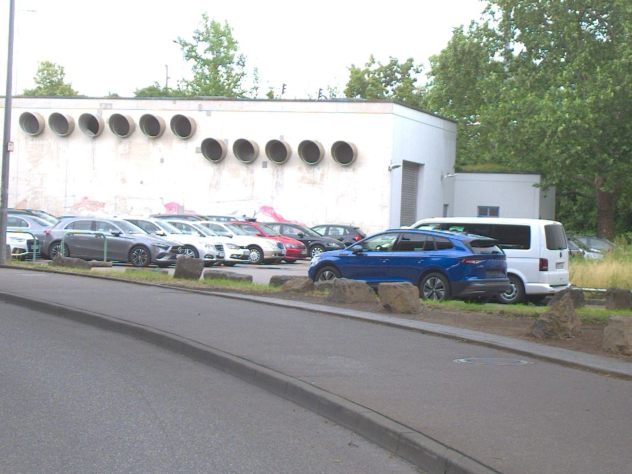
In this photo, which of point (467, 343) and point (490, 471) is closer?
point (490, 471)

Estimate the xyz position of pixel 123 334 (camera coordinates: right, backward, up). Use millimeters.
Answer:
(-2244, -19945, -1127)

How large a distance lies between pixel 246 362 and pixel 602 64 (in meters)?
66.3

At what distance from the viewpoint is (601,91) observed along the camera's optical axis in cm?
7979

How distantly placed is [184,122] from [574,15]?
61.1 ft

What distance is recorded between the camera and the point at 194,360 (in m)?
16.7

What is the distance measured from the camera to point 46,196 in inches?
3105

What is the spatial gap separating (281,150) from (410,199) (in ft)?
20.0

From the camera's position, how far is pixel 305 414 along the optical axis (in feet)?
41.5

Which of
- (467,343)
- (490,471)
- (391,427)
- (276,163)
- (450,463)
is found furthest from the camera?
(276,163)

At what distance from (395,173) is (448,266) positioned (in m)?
37.7

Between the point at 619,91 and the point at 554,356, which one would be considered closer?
the point at 554,356

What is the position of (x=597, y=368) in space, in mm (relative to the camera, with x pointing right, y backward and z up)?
(2515, -15379, -1168)

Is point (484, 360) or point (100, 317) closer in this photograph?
point (484, 360)

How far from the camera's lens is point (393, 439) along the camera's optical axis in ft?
36.4

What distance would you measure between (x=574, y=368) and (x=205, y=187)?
61.4 meters

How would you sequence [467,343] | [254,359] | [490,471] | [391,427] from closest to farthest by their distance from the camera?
1. [490,471]
2. [391,427]
3. [254,359]
4. [467,343]

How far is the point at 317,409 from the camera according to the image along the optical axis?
42.4 feet

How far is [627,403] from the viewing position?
12.7 m

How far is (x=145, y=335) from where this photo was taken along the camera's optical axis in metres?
19.8

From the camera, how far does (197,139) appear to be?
76.6 metres

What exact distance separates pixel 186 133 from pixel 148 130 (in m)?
1.80

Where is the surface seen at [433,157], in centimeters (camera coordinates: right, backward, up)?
(530, -7780, 360)
